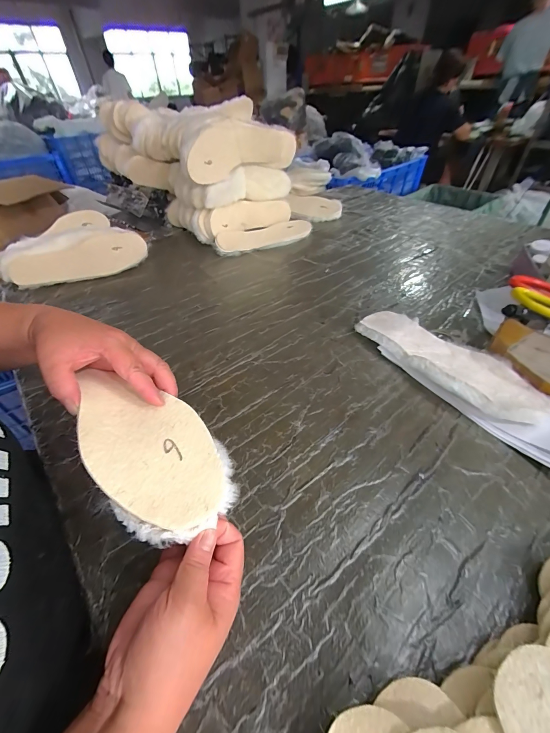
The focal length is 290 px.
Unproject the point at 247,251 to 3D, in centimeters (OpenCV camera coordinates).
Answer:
(-7.2, -29.6, 75.1)

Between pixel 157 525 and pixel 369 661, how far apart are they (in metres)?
0.188

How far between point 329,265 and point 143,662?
711mm

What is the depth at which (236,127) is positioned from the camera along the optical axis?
2.227ft

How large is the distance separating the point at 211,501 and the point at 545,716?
0.231m

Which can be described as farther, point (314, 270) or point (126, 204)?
point (126, 204)

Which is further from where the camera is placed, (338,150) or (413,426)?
(338,150)

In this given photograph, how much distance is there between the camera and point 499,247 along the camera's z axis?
0.733 m

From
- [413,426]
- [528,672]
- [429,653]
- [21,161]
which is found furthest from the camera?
[21,161]

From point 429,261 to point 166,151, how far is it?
2.333 ft

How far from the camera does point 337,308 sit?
574 millimetres

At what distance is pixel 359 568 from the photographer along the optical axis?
262 mm

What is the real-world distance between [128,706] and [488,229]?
1.089 meters

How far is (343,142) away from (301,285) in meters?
1.200

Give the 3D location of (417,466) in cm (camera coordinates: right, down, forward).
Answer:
(16.3, 11.4, 33.4)

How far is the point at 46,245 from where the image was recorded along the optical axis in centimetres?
64.2

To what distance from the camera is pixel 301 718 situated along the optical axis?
7.79 inches

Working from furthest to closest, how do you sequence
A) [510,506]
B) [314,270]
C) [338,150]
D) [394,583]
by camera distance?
[338,150] > [314,270] > [510,506] > [394,583]

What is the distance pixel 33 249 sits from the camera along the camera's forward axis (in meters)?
0.632

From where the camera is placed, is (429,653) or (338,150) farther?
(338,150)

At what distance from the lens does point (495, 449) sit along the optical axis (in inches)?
13.58

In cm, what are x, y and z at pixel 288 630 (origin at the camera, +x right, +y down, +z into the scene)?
(1.1, 21.1, 23.2)

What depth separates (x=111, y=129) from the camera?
73.7cm
